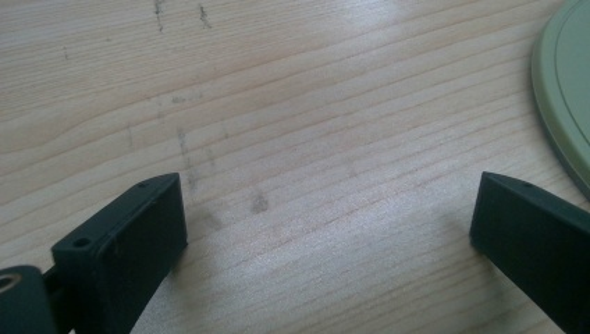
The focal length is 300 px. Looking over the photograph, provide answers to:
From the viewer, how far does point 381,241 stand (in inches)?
3.92

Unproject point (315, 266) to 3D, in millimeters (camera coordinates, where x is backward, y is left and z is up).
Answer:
(-97, -6, -32)

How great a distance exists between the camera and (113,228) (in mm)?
61

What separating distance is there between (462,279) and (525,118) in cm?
7.2

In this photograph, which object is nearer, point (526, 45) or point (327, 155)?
point (327, 155)

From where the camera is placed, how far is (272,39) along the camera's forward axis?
139 millimetres

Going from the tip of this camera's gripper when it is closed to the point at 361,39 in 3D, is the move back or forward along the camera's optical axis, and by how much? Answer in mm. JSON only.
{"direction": "forward", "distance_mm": 26}

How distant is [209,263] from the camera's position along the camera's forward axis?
0.318 ft

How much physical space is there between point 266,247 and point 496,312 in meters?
0.073

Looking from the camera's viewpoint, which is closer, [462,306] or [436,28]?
[462,306]

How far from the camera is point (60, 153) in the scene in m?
0.114

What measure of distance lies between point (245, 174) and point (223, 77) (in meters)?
0.047

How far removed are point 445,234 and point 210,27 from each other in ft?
0.439

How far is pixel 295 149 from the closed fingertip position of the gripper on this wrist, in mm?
17

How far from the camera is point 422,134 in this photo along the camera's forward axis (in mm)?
117

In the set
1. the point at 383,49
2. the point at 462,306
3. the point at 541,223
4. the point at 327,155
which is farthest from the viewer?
the point at 383,49

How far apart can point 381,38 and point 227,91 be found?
75mm

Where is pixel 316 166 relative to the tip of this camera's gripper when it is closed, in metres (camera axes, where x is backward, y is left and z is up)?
(0.002, 0.002, 0.008)

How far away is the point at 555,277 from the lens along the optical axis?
0.063m

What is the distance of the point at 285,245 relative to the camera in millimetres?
99

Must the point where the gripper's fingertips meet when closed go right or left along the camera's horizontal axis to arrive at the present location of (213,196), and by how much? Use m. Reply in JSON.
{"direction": "left", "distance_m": 0.038}

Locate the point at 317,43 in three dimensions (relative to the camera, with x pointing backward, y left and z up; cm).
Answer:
(-13.8, -1.0, 5.6)

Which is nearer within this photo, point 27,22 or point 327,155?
point 327,155

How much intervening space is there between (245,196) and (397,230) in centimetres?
5.3

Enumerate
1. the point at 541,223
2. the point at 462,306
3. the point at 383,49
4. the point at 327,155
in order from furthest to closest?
the point at 383,49 > the point at 327,155 > the point at 462,306 > the point at 541,223

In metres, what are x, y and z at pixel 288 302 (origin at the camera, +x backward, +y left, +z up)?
(-0.092, 0.002, -0.041)

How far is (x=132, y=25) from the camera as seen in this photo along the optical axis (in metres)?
0.143
